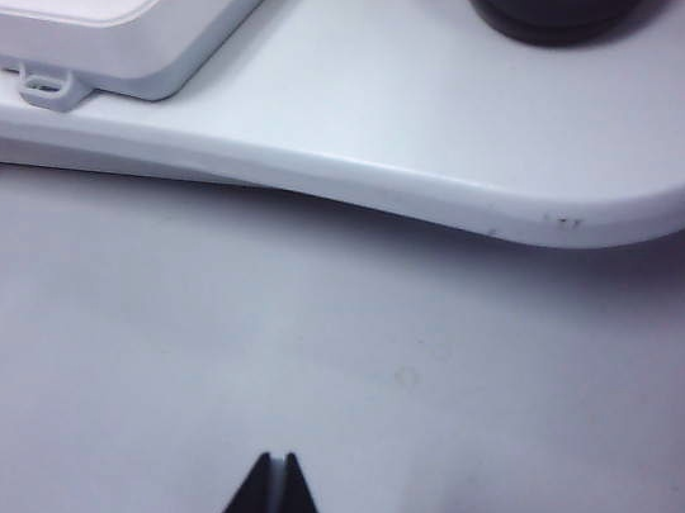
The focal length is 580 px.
### Which lies at a shorter distance from the camera: point column 108, row 238 or point column 447, row 299? Tell me briefly.
Going with point column 447, row 299.

### Which lies at a shorter distance from the camera: point column 39, row 226 or point column 117, row 408? Tell me briefly.
Going with point column 117, row 408.

### Which lies at a shorter distance from the camera: point column 454, row 224 or point column 145, row 95? Tell me briefly.
Going with point column 454, row 224.

### So how far away from us is point column 450, row 360 in this picture? Answer in inches. Tell me briefly.
Looks like 6.7 in.

### In three-dimensional space, how far apart are point column 39, row 226 and point column 145, row 95? Answer in inches. Tell me briefly.
3.6 in or so.

